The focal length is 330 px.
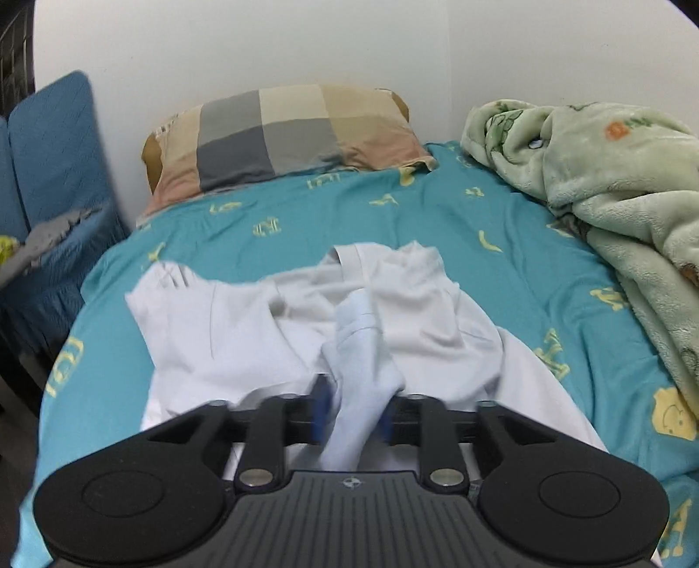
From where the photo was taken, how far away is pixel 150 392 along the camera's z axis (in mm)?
216

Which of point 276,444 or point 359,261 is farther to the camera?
point 359,261

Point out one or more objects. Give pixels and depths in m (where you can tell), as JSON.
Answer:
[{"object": "pale green fleece blanket", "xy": [611, 184], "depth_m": 0.301}, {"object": "blue chair", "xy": [47, 174]}, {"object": "teal bedsheet", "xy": [503, 270], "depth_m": 0.361}, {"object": "white shirt", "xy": [244, 331], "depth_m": 0.230}, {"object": "checked pillow", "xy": [283, 130], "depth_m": 0.713}]

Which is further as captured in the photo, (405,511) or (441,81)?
(441,81)

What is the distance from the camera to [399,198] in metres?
0.547

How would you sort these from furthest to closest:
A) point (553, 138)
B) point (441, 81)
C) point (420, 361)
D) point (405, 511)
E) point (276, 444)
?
1. point (441, 81)
2. point (553, 138)
3. point (420, 361)
4. point (276, 444)
5. point (405, 511)

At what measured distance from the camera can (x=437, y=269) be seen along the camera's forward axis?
0.294 metres

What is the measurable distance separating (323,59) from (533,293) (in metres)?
0.996

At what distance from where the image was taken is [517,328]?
0.277 m

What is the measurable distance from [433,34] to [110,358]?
4.363 feet

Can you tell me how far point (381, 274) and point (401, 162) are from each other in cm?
54.7

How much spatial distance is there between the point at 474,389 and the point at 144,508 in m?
0.172

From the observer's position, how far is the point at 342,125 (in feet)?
2.448

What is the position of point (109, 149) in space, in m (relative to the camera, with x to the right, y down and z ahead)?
(-0.843, -0.536, 0.795)

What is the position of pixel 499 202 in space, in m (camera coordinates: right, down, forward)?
(0.263, -0.184, 0.523)

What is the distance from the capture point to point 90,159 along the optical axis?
0.745m

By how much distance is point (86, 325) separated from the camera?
0.328m

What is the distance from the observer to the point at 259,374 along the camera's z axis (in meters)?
0.195
